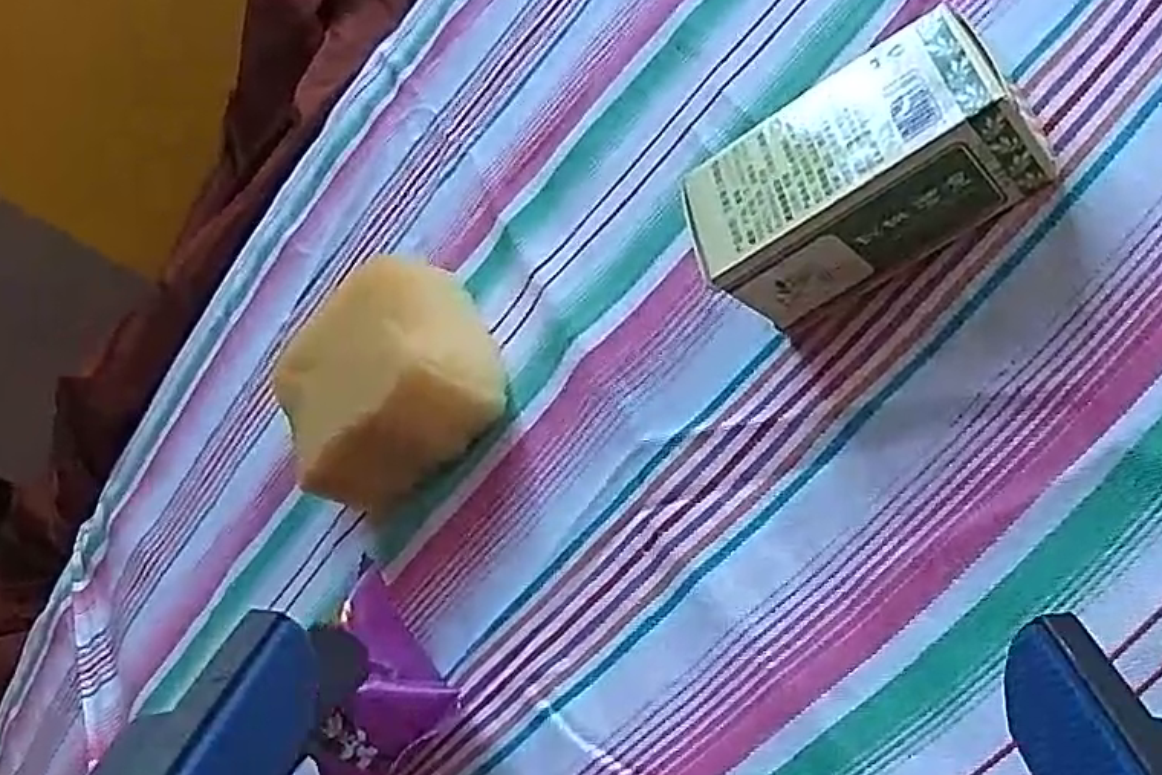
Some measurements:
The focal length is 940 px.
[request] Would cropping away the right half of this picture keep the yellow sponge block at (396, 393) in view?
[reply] yes
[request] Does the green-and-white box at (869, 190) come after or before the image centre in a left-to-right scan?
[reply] after
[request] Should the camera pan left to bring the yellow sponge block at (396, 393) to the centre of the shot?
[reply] yes
